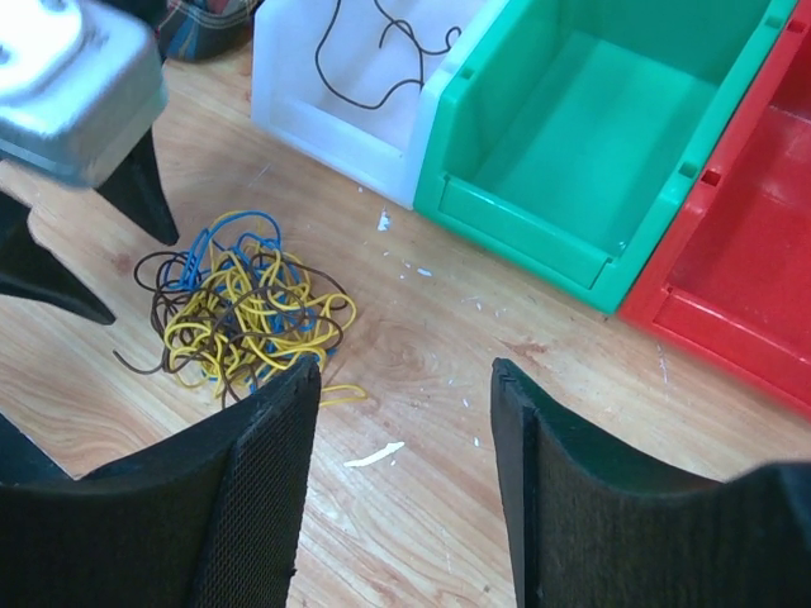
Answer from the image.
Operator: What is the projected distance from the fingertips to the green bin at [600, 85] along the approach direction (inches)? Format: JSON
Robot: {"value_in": 9.5}
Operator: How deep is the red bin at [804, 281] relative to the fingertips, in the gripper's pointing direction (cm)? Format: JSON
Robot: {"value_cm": 11.2}
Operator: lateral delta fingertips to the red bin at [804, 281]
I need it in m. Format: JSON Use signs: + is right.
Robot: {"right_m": 0.205}
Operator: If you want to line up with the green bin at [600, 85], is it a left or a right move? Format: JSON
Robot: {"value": "right"}
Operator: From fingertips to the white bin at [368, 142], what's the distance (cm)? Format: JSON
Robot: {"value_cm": 18.6}
